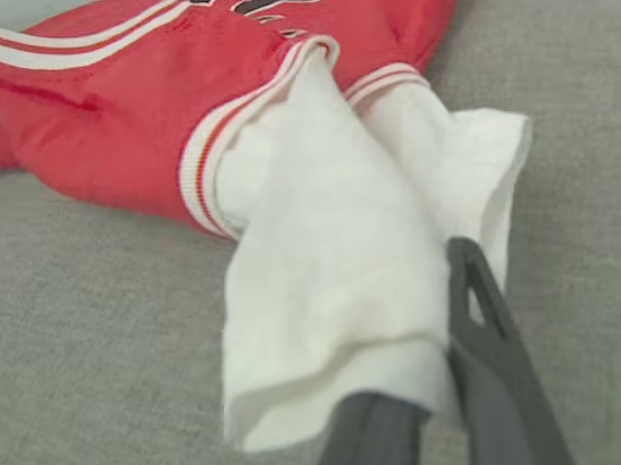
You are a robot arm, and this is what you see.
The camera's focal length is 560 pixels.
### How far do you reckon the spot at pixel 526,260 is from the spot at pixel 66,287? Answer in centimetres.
16 centimetres

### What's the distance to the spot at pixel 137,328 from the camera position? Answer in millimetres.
196 millimetres

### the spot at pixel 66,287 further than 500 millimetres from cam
no

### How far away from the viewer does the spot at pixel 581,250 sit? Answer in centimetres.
15 centimetres

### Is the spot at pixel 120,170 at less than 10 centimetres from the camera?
no

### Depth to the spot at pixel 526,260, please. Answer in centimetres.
15 centimetres

